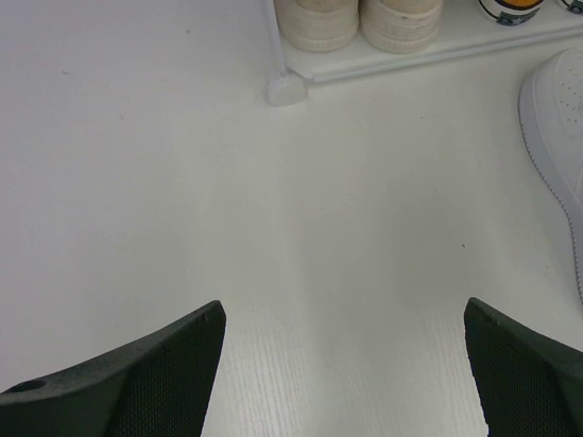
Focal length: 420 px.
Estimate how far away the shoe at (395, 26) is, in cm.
40.4
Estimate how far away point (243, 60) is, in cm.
42.7
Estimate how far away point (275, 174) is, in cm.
40.5
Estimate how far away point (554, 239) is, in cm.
40.1
